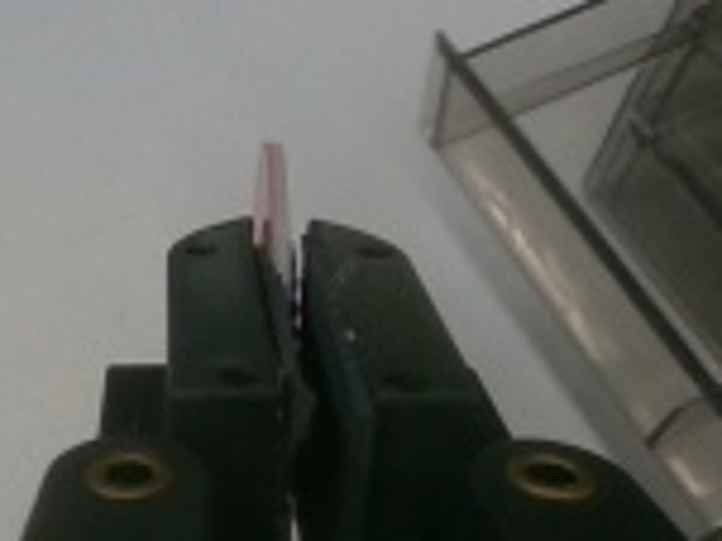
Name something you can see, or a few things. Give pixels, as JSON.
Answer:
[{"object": "shallow transparent tray", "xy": [695, 308]}]

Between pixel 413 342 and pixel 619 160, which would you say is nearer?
pixel 413 342

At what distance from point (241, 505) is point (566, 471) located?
2.4 centimetres

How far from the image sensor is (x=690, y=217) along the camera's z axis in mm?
268

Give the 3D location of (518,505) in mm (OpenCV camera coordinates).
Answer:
(10, 16, 72)

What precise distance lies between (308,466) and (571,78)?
150 mm

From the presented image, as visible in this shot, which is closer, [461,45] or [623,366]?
[623,366]

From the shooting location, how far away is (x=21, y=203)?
28.5cm

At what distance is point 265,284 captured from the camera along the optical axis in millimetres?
102

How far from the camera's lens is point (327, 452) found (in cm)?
8.6

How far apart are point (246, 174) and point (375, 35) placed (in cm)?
6.7

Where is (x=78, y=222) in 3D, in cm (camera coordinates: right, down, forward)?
(-8.0, -1.3, 28.4)

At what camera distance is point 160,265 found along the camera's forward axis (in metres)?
0.280

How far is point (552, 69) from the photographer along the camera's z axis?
215 mm

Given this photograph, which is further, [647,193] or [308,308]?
[647,193]

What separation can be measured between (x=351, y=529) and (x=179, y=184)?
0.224 meters

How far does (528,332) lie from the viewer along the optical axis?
0.921 feet

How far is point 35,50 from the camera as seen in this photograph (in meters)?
0.315
